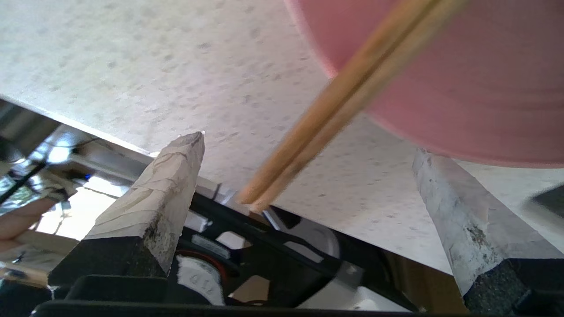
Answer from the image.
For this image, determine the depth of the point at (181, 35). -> 11.5 cm
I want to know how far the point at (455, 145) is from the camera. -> 11.2 cm
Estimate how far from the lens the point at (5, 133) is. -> 100.6 cm
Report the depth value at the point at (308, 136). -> 9.7 cm
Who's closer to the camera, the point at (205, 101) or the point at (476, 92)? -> the point at (476, 92)
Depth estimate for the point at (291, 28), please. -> 10.9 cm
